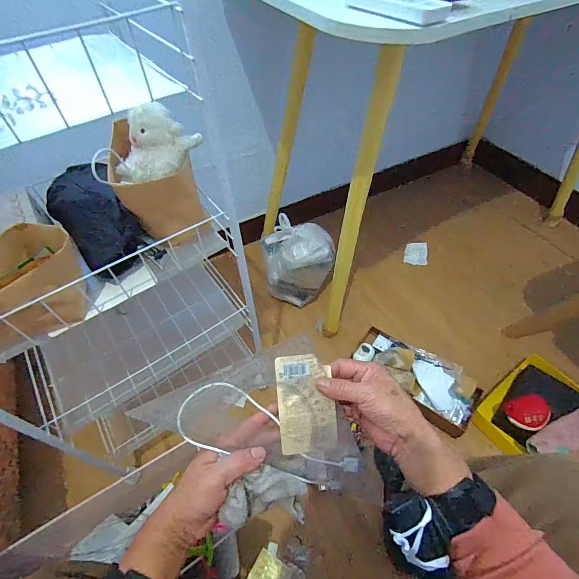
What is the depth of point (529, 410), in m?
0.70
